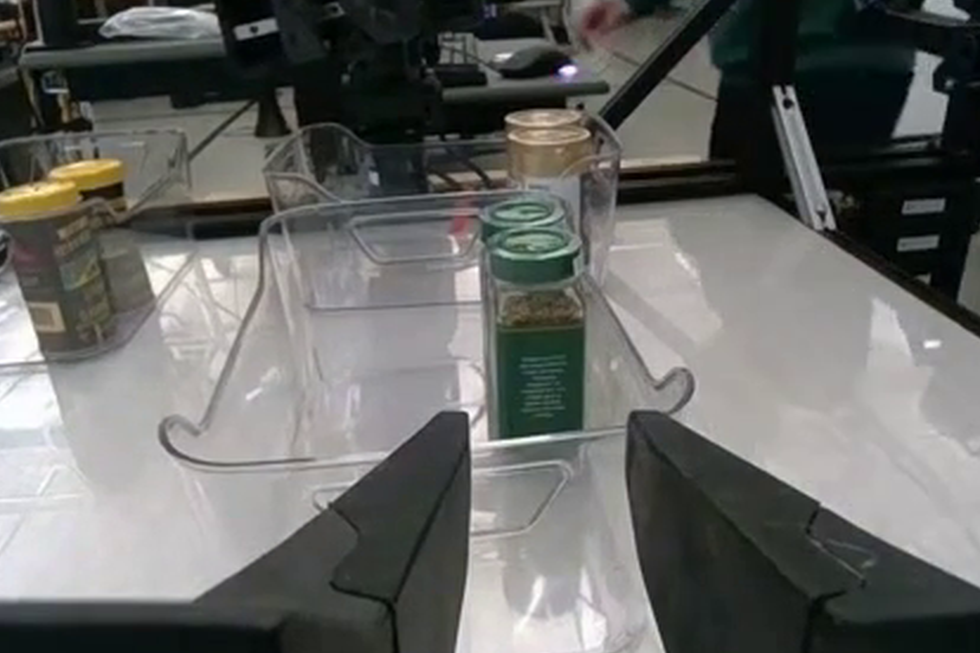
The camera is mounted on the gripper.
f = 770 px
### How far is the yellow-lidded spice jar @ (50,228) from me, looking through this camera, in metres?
Roughly 0.488 m from the viewpoint.

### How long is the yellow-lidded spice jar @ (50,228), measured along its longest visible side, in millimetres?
Best guess, 114 mm.

